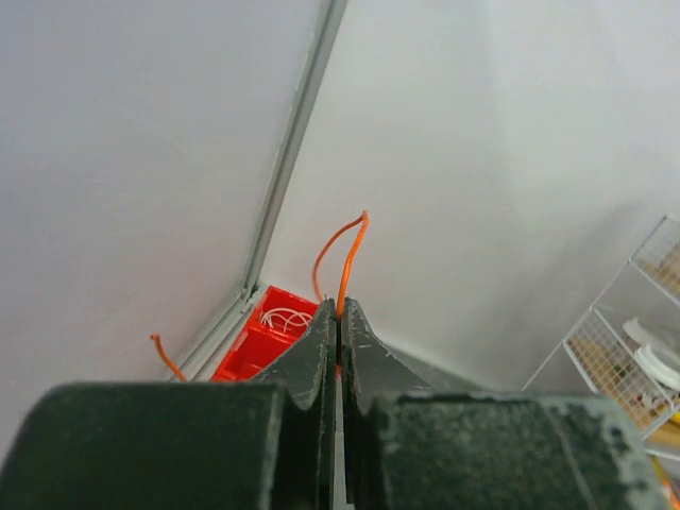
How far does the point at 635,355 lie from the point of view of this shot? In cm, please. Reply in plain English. Looking through the camera, the point at 635,355 is about 55.8 centimeters away.
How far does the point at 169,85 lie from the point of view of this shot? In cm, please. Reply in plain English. Looking through the camera, the point at 169,85 is about 37.0 centimeters away.
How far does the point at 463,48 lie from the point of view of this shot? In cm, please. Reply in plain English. Looking through the camera, the point at 463,48 is about 65.5 centimeters away.
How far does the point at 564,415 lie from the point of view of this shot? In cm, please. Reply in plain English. Looking through the camera, the point at 564,415 is about 3.2 centimeters away.
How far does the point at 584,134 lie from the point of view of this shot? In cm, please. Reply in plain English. Looking through the camera, the point at 584,134 is about 67.1 centimeters away.
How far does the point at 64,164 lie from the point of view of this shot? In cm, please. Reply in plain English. Looking through the camera, the point at 64,164 is about 29.1 centimeters away.
